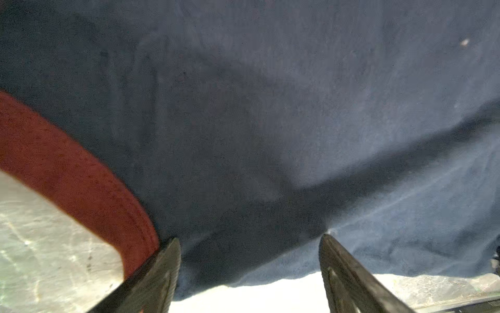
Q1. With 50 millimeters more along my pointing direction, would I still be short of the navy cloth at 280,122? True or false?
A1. false

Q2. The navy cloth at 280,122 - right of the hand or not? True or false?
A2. true

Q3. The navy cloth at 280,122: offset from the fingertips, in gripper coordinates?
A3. right by 16 millimeters, up by 61 millimeters, forward by 21 millimeters

